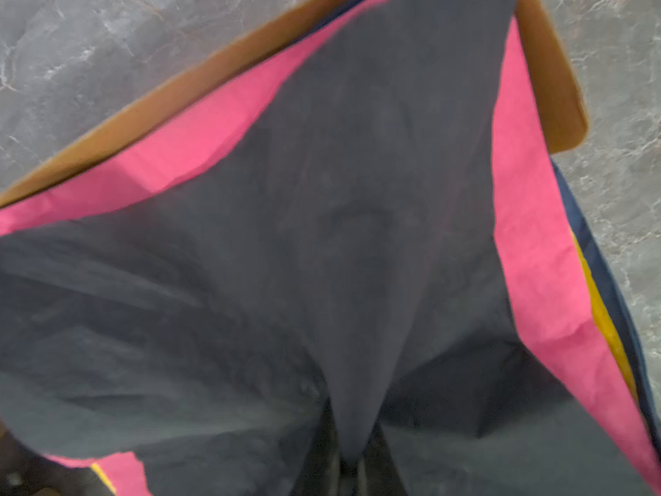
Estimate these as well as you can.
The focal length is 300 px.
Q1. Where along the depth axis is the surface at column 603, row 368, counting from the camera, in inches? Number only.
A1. 3.6

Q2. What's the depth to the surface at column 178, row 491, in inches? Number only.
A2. 4.8

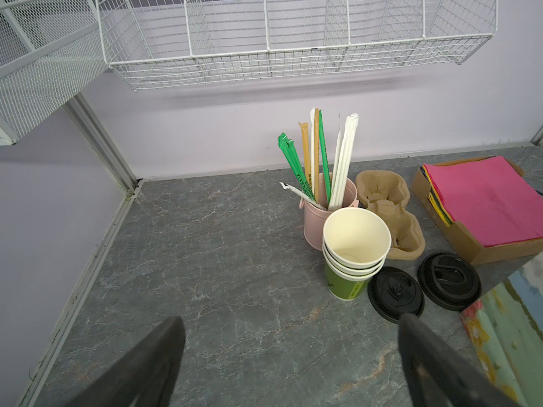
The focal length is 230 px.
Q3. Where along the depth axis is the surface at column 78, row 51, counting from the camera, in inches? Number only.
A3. 14.0

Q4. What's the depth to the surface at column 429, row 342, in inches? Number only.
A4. 2.9

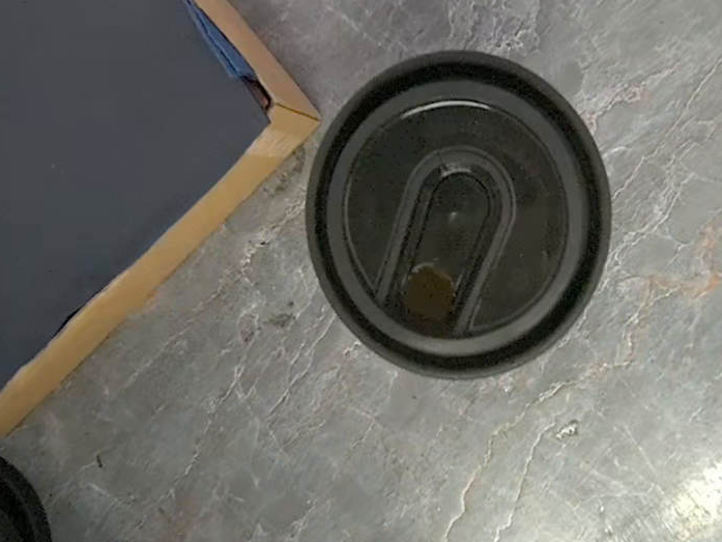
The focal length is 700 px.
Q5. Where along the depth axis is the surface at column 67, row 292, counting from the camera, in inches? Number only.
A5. 11.6

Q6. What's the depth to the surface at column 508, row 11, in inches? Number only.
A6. 11.7

